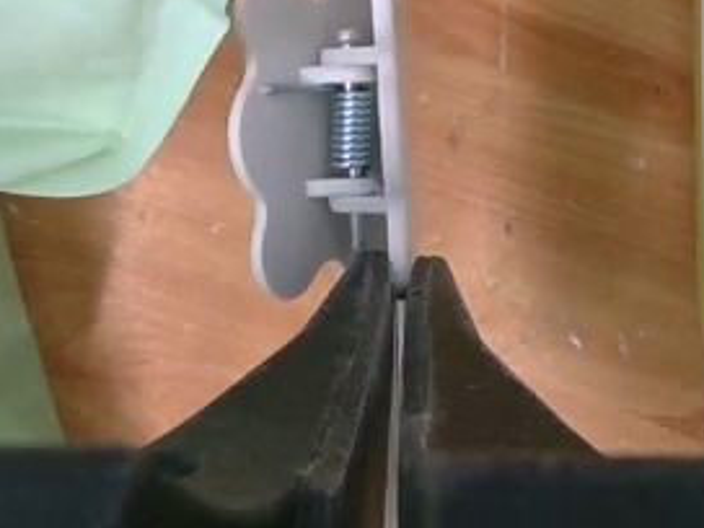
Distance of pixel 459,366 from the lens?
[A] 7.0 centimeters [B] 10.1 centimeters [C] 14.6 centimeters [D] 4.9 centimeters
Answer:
B
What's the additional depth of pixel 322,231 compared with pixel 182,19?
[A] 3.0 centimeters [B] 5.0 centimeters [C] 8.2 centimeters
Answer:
A
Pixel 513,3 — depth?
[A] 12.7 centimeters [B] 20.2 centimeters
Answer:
B
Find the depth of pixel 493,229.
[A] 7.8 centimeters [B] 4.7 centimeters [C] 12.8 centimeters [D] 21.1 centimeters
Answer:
D
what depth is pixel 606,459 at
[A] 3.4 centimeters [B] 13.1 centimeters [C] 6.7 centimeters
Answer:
A
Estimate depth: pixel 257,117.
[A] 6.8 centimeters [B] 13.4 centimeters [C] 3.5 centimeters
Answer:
B
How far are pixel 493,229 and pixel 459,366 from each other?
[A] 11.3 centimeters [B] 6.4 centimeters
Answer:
A
